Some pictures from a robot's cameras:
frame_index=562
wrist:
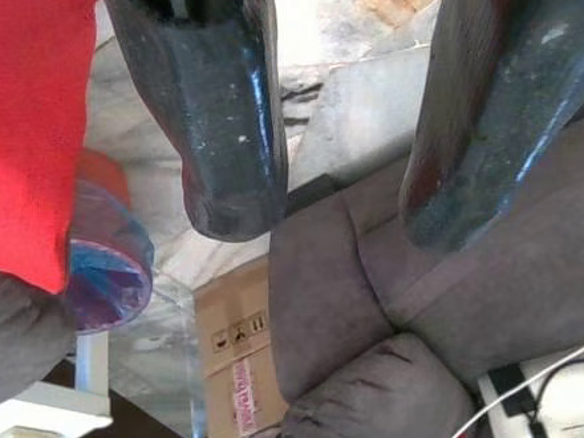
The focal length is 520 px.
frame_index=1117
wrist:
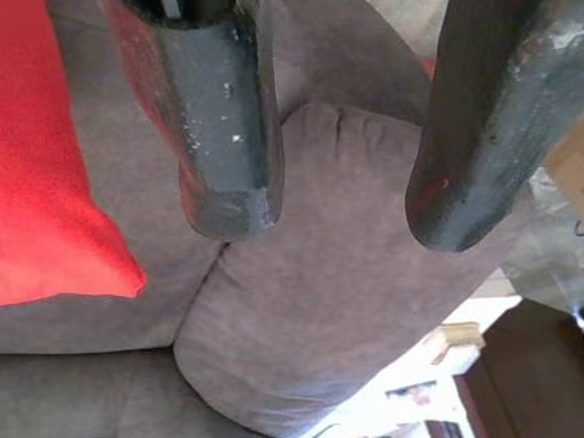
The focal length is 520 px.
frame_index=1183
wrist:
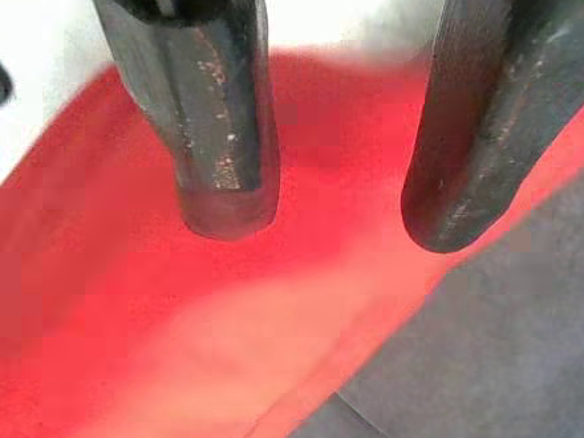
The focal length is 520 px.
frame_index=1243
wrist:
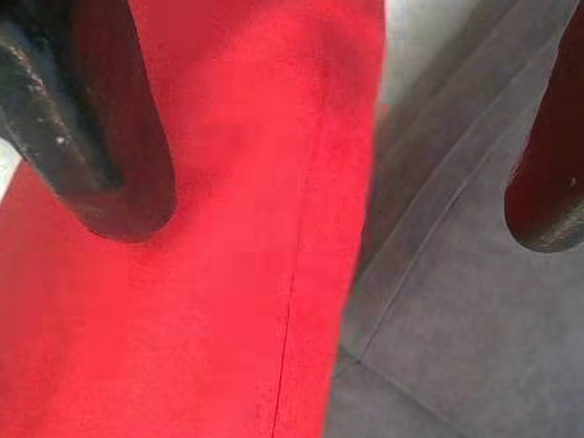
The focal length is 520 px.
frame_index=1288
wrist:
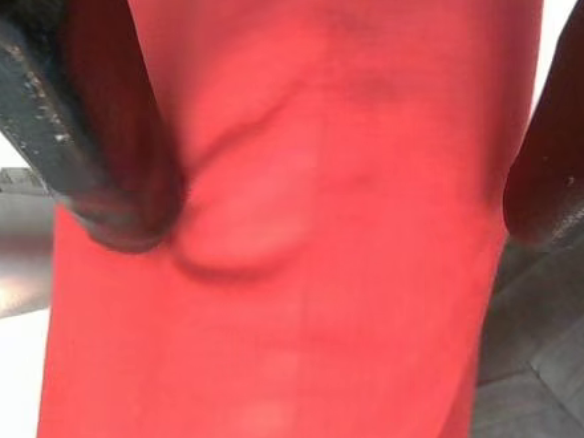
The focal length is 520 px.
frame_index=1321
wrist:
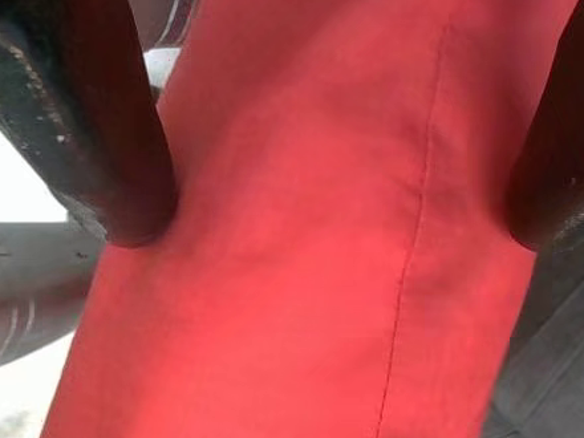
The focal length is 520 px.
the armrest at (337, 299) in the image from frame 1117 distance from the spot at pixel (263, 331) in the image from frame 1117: 5.0 inches
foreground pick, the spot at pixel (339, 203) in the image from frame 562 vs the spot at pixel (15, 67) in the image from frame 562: The spot at pixel (15, 67) in the image from frame 562
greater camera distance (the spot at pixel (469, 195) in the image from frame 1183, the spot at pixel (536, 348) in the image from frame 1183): The spot at pixel (536, 348) in the image from frame 1183
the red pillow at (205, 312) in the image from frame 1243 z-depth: 4.8 inches
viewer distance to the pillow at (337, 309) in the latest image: 3.4 inches
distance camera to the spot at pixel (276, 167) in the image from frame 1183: 3.6 inches
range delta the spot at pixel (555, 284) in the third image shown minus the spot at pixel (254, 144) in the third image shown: 15.0 inches
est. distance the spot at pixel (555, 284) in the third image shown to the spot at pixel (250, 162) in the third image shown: 17.8 inches
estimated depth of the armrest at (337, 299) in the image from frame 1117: 21.4 inches
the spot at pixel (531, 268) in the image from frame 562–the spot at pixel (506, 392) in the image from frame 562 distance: 12.7 inches
